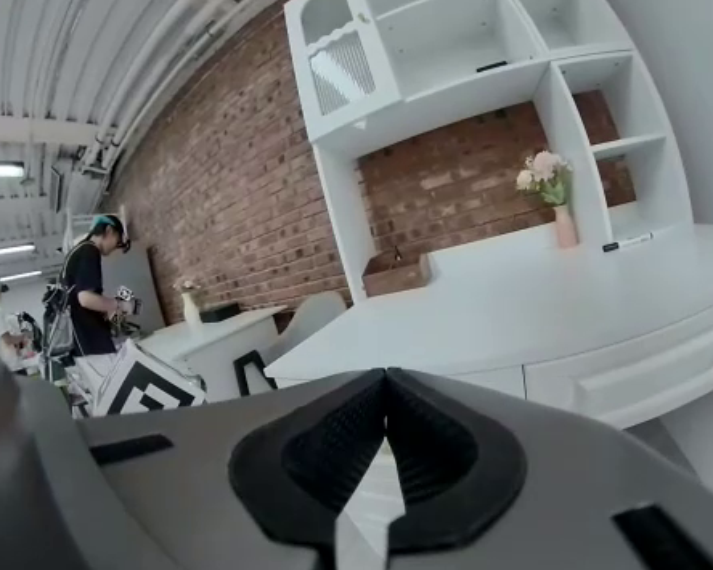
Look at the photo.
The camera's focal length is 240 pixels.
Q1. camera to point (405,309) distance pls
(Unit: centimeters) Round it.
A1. 55 cm

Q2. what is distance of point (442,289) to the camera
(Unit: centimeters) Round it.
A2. 62 cm

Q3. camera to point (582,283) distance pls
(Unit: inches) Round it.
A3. 13 in

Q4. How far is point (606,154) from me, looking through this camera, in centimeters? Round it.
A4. 41 cm

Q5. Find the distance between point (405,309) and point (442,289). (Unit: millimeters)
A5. 135 mm

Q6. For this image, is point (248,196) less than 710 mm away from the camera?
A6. No

